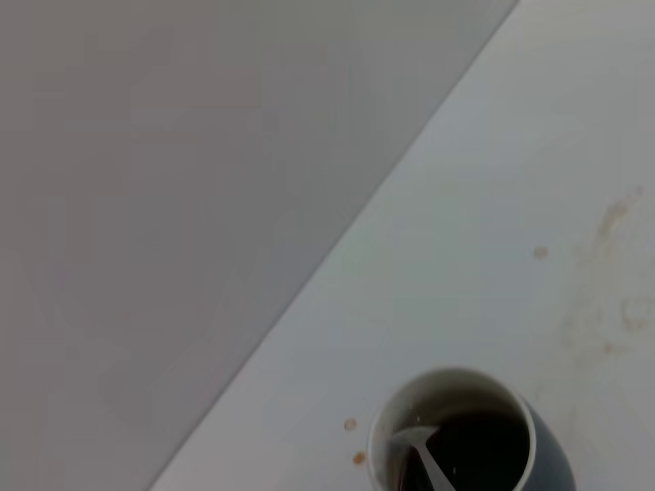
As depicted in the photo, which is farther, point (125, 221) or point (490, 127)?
point (490, 127)

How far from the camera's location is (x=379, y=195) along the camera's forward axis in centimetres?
57.6

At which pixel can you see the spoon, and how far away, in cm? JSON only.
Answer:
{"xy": [420, 452], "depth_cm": 35.5}

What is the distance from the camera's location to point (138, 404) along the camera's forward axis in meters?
0.442

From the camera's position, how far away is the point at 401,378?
0.436 m

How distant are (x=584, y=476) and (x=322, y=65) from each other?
34.1cm

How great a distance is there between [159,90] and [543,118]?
328 millimetres

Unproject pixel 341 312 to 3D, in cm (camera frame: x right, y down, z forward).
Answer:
(1.7, 5.2, 50.3)

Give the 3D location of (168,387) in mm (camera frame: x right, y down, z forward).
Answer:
(-111, 102, 459)

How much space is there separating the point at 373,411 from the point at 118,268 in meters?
0.196

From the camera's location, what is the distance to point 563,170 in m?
0.492

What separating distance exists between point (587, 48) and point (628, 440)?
376mm

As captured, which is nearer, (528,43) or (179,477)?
(179,477)

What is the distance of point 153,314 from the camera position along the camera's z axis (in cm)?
43.4

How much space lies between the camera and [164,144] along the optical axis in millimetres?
408

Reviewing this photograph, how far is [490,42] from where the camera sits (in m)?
0.653

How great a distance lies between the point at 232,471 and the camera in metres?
0.451

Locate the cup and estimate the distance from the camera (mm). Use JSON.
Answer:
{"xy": [394, 435], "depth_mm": 352}

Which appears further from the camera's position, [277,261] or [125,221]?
[277,261]
